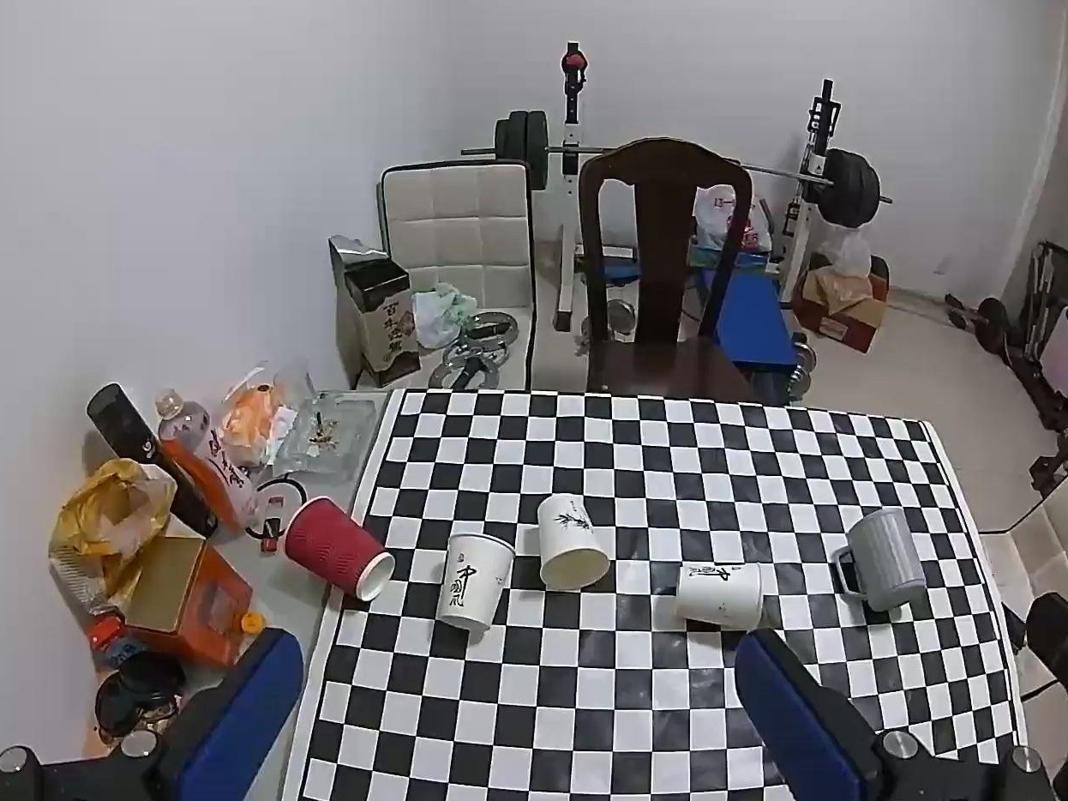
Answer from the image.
Seen from the camera, is the motion right or left when the hand shifts sideways from where the grey ribbed mug is to where the white paper cup seen at (476, 593) is?
(A) right
(B) left
B
After rotating the image a quarter turn to the right, would the grey ribbed mug sit above or below the red ribbed paper cup seen at (337, 549)?
(A) below
(B) above
A
To push the red ribbed paper cup seen at (337, 549) off the farther of the photo's left and right edges, which side of it do I poke, left or right?
(A) right
(B) left
B
